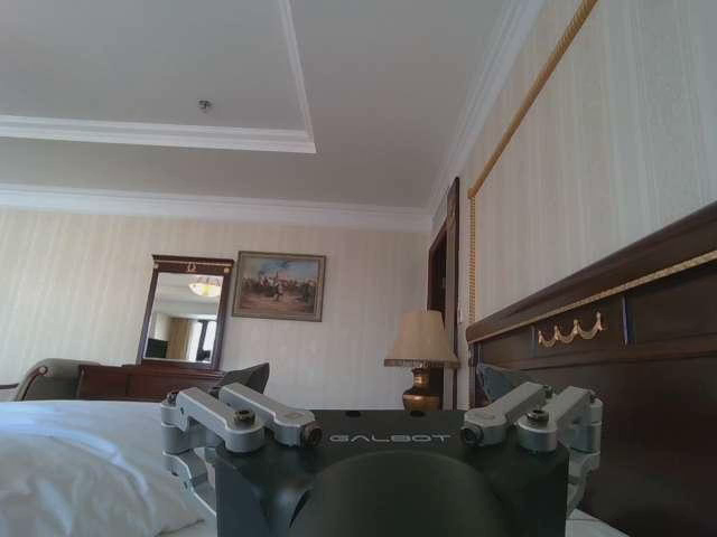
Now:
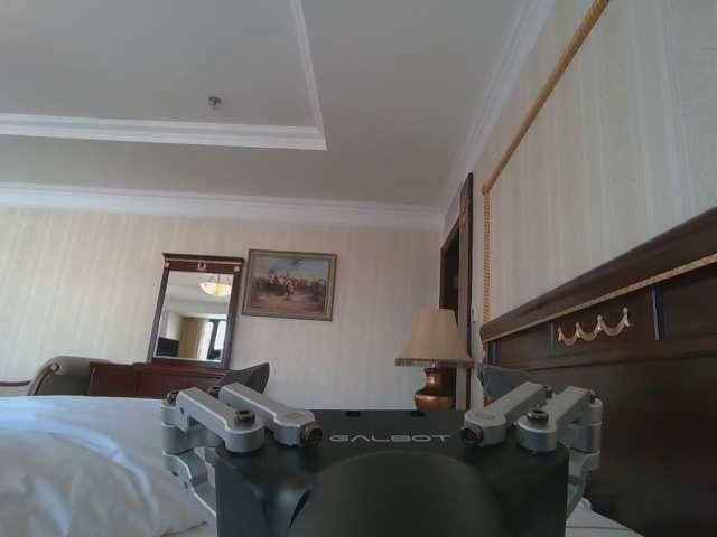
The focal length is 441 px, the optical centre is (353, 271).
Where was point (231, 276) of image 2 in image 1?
[220, 278]
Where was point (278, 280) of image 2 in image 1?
[268, 281]
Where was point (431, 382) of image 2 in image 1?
[419, 382]
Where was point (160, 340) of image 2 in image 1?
[150, 341]
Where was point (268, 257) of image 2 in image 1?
[257, 259]
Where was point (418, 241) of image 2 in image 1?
[406, 242]
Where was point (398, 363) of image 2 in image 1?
[386, 363]
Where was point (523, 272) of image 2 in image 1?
[507, 275]
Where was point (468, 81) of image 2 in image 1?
[455, 87]
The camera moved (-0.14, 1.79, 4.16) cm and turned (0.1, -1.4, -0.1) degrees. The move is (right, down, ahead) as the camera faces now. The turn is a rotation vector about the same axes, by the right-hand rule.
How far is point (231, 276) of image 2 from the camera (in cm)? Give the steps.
Same point in image 1: (220, 278)
Lens distortion: small
Without the rotation = (220, 278) rotated by (-0.1, 1.4, 0.1) degrees = (232, 278)
Parallax in y = 278 - 276 = 2 px, too small to triangulate
Depth by eye: about 388.4 cm
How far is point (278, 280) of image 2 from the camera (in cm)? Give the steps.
Same point in image 1: (268, 281)
Lens distortion: small
Without the rotation = (268, 281) rotated by (-0.1, 1.4, 0.1) degrees = (279, 282)
Parallax in y = 282 - 280 = 2 px, too small to triangulate
Depth by eye: about 389.9 cm
